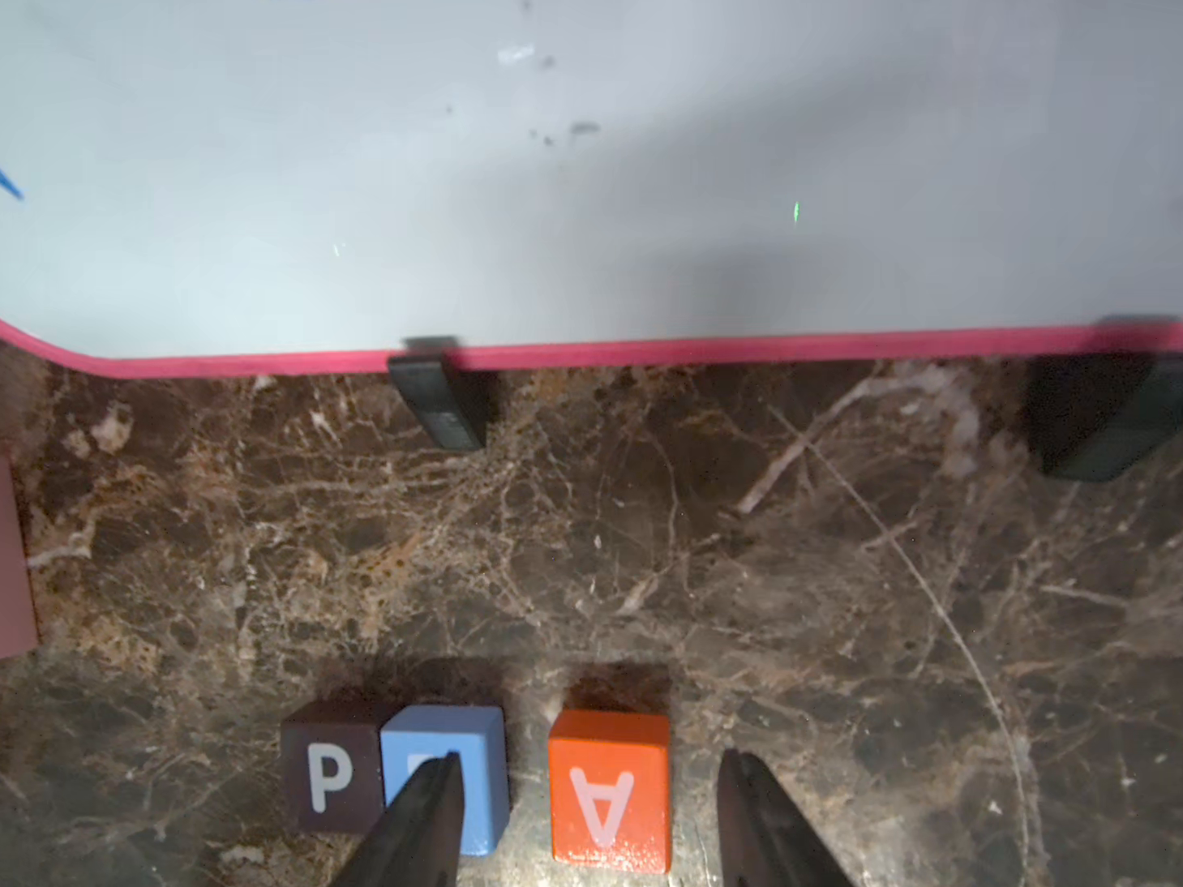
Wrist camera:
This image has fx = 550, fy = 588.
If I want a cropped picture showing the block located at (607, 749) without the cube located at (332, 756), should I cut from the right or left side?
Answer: left
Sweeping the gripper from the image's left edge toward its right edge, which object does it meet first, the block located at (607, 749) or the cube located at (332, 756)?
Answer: the cube
